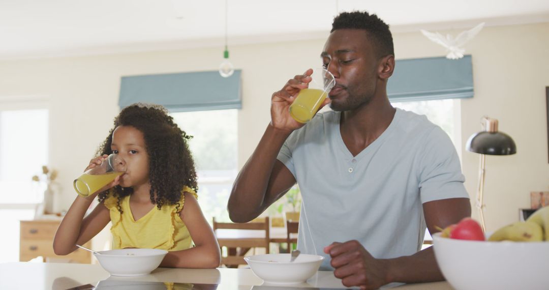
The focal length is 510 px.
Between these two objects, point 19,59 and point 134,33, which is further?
point 19,59

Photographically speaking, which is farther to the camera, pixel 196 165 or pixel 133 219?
pixel 196 165

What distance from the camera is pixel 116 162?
1460 millimetres

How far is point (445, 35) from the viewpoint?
183 inches

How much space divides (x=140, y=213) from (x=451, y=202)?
94 cm

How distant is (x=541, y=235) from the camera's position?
717 mm

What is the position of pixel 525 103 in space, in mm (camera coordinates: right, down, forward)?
(2211, -369, 4508)

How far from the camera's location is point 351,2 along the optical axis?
400 centimetres

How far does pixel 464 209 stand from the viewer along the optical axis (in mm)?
1177

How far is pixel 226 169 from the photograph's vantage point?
5375 mm

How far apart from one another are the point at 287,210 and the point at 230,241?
1387 millimetres

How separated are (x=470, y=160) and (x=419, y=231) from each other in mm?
3519

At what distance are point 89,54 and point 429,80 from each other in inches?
140

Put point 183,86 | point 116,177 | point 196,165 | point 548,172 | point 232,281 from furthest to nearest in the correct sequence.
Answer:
1. point 183,86
2. point 548,172
3. point 196,165
4. point 116,177
5. point 232,281

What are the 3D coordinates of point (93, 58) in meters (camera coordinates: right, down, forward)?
(-1.97, -0.94, 5.57)

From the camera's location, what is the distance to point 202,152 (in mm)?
5453

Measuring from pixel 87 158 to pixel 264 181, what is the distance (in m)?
4.60

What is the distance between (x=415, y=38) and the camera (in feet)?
15.6

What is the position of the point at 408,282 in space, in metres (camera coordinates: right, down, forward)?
(0.27, 0.28, 1.04)

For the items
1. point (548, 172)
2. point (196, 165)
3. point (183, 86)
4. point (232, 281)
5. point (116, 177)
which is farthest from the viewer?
point (183, 86)

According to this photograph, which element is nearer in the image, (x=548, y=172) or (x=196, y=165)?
(x=196, y=165)

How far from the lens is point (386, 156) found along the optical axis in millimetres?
1347

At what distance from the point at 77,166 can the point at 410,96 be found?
3532 millimetres
